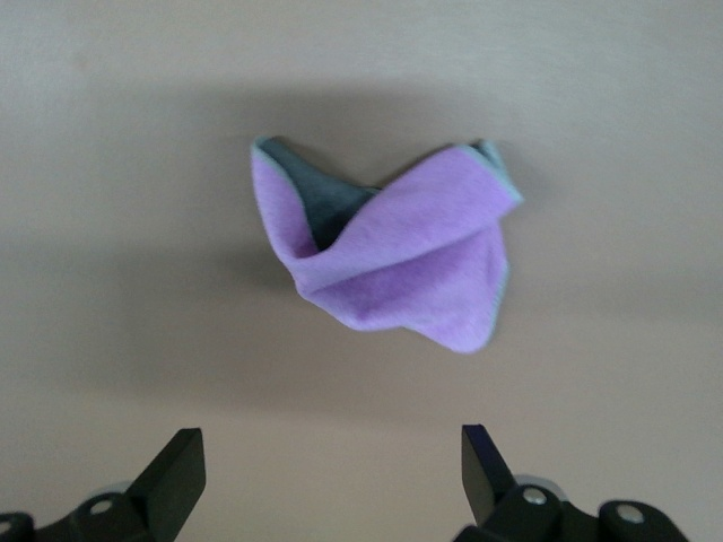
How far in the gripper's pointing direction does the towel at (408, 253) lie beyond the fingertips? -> Approx. 94 millimeters.
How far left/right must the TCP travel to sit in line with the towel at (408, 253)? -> Right 37 millimeters.
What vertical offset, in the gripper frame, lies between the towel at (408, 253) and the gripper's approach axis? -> Up 60 millimeters.
